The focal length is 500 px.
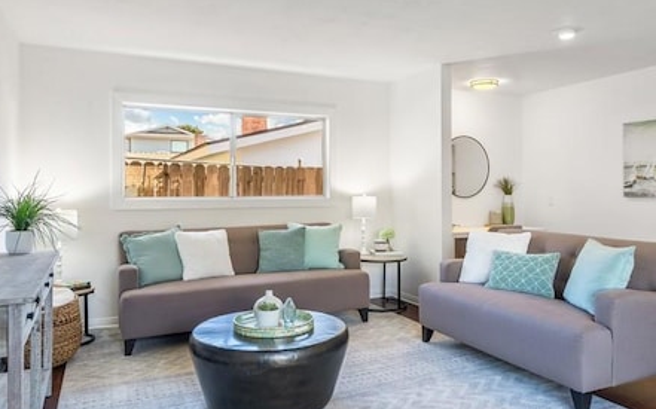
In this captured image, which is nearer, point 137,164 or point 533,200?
point 137,164

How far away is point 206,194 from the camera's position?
506 cm

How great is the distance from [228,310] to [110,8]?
7.69ft

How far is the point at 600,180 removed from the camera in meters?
5.46

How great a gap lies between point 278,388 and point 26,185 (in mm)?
3184

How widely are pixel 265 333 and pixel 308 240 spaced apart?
2125 mm

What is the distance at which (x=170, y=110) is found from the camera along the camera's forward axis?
4.93 meters

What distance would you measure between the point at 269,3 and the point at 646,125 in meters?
4.00

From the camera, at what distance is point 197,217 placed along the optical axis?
4.91 metres

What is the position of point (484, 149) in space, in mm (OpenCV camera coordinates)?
(2005, -701, 6300)

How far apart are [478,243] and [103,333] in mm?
3235

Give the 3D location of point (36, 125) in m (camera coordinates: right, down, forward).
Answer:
(-2.48, -0.67, 4.35)

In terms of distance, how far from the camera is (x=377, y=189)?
5.68m

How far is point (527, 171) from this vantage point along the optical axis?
6.45 m

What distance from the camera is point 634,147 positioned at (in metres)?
5.08

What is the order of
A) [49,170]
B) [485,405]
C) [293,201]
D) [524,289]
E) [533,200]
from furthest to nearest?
[533,200] > [293,201] > [49,170] > [524,289] > [485,405]

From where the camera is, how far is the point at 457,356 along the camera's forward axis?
3.54 metres

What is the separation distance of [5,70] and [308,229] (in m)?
2.68

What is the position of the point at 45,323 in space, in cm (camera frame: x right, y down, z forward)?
(-166, 70, 296)

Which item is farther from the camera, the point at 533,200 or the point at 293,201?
the point at 533,200

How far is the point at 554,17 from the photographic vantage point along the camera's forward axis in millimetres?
3569

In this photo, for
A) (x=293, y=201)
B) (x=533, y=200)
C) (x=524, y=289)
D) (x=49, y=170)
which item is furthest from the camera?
(x=533, y=200)

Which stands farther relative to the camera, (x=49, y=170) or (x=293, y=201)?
(x=293, y=201)
